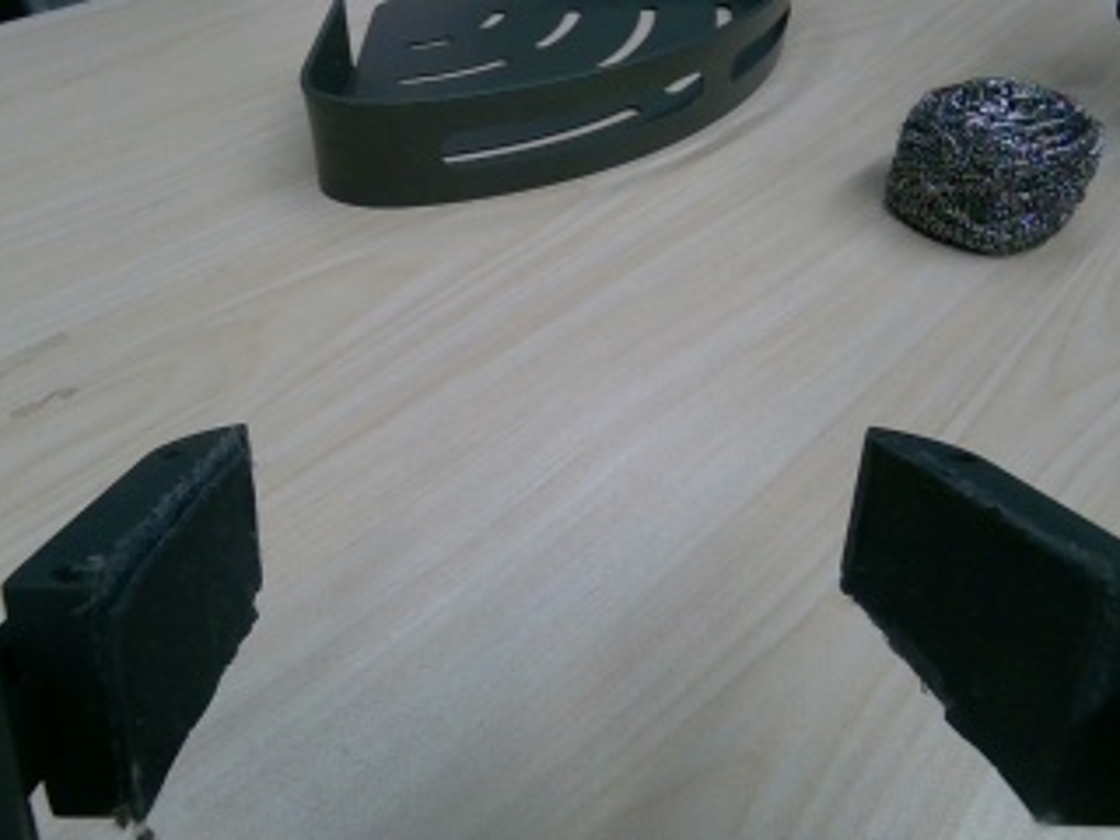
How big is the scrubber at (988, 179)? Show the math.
Real size ≈ 5.8 cm
Endpoints: (965, 250), (1022, 81)
Size in pixels = √((1022 − 965)² + (250 − 81)²) = 178 px
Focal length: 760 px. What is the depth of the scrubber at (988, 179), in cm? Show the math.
Distance from the camera = focal length × real size / size in pixels = 760 × 5.8 / 178 = 24.8 cm
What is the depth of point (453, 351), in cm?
23.1
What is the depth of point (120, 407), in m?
0.220
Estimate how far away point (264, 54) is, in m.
0.388
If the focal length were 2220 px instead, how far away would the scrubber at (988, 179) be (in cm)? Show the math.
Distance from the camera = focal length × real size / size in pixels = 2220 × 5.8 / 178 = 72.3 cm
